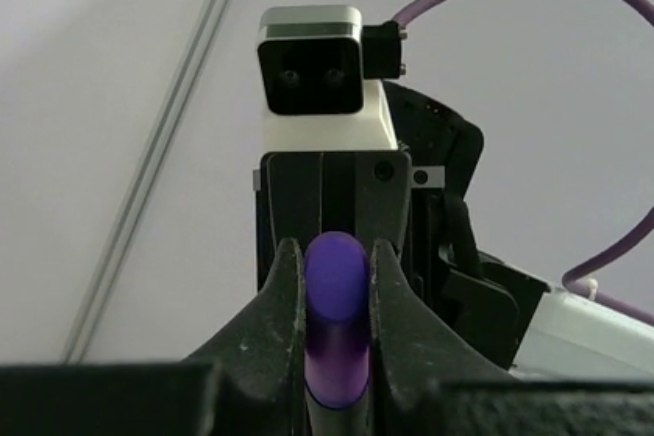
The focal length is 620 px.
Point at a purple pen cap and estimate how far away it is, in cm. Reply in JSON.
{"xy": [336, 266], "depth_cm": 12.9}
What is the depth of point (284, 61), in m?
0.24
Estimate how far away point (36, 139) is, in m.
0.77
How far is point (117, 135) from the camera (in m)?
0.90
